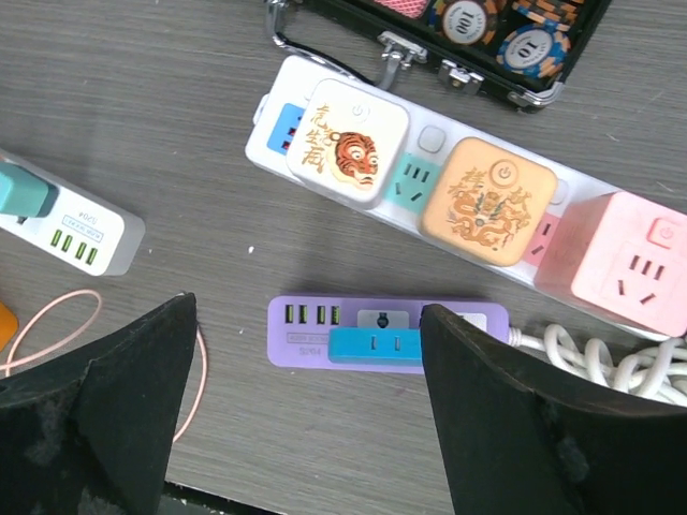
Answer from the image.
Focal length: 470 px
which farther the table at (127, 97) or the long white strip at (432, 141) ... the table
distance the blue plug at (375, 343) to the table at (127, 97) ... 27.4 centimeters
true distance the purple power strip at (298, 348) to the long white strip at (432, 141) ... 16.4 centimeters
more remote of the blue plug at (375, 343) and the purple power strip at (298, 348) ... the purple power strip
the tiger-printed adapter at (351, 143) z-depth ... 25.3 centimeters
pixel (615, 407) z distance from camera ... 7.0 centimeters
pixel (683, 160) z-depth ... 32.6 centimeters
lens-to-pixel (8, 332) distance ... 35.2 centimeters
